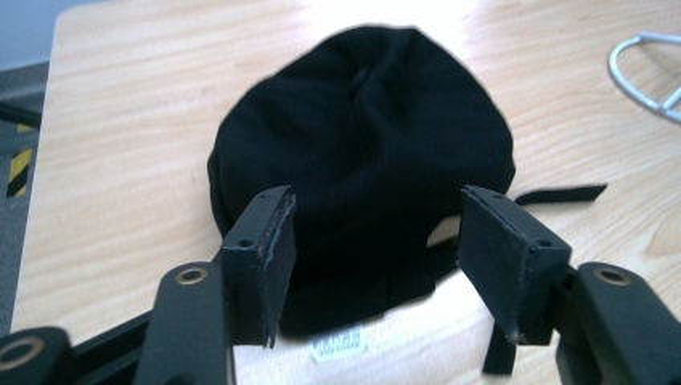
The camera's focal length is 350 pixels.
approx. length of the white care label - 3.0 cm
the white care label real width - 1.3 cm
